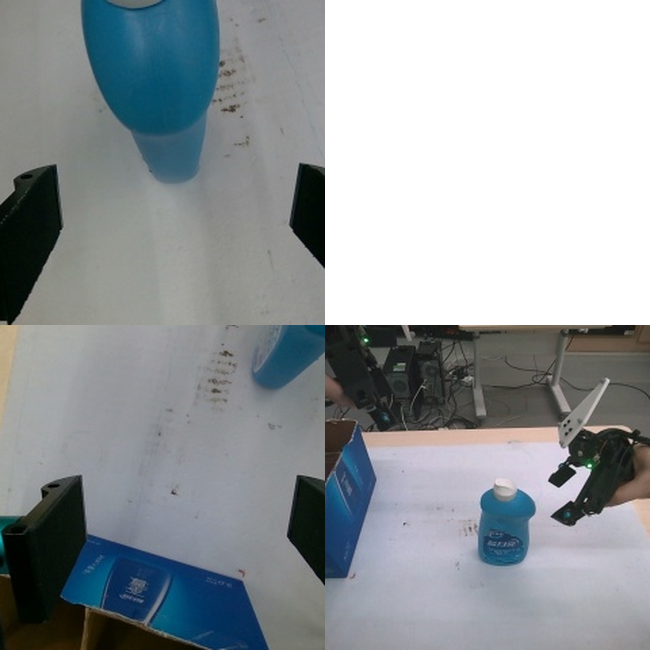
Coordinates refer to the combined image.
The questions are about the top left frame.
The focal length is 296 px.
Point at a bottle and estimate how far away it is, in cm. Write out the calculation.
Location: (160, 81)
Edges: (100, 91), (213, 91)
Span in pixels = 213 - 100 = 113 px
Real span: about 4.3 cm
Distance = focal length * real span / span in pixels = 296 * 4.3 / 113 = 11.3 cm
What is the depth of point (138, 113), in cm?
11.1
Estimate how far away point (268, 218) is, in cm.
24.0
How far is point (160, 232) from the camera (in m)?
0.249
